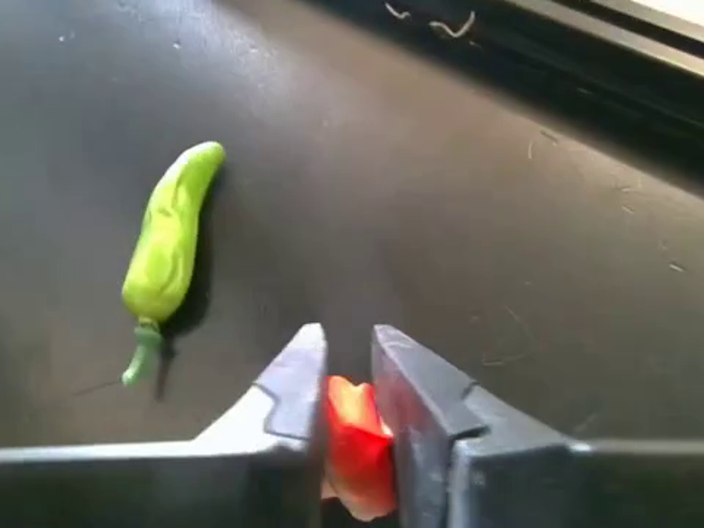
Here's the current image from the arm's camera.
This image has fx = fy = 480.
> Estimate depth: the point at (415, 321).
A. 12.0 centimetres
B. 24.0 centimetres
A.
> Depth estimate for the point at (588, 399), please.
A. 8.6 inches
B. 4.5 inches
B.
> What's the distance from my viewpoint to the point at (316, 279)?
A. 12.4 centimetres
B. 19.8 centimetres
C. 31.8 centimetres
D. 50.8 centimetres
A.
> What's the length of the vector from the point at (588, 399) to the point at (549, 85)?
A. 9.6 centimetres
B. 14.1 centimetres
A.
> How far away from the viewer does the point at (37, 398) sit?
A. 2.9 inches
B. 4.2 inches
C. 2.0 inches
B.
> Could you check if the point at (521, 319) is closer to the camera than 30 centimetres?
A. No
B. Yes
B.
